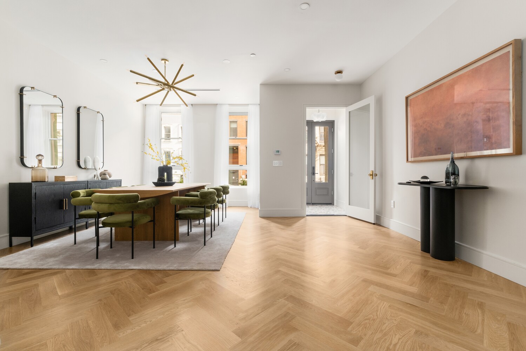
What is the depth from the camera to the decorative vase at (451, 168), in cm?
271.4
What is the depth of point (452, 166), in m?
2.654
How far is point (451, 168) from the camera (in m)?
2.654
